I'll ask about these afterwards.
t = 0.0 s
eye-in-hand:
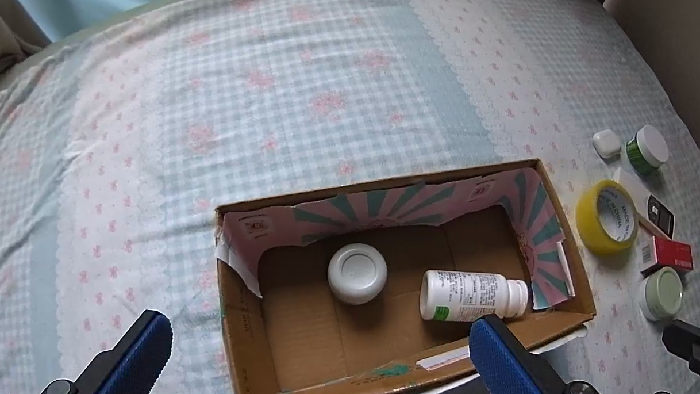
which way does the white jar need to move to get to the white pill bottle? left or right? right
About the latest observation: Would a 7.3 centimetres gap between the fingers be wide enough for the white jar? yes
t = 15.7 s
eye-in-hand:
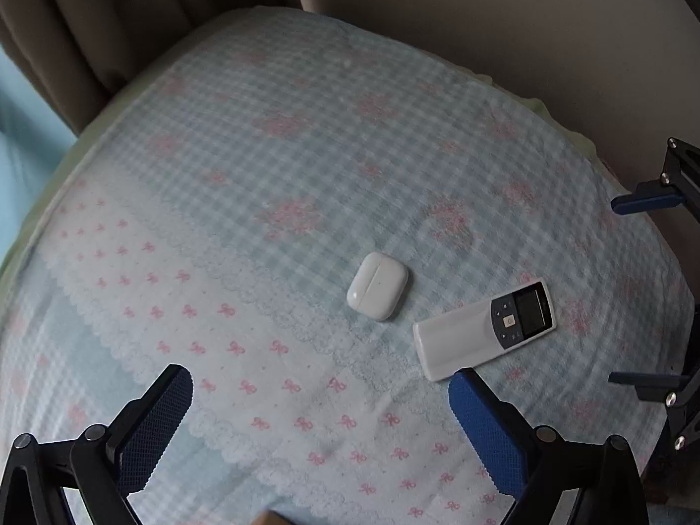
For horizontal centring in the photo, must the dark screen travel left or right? left
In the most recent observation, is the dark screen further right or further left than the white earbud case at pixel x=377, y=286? right
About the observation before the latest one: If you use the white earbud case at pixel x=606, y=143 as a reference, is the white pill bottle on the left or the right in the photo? left
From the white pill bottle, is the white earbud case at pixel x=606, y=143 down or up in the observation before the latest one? up
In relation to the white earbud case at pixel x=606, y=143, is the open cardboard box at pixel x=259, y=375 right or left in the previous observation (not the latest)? left
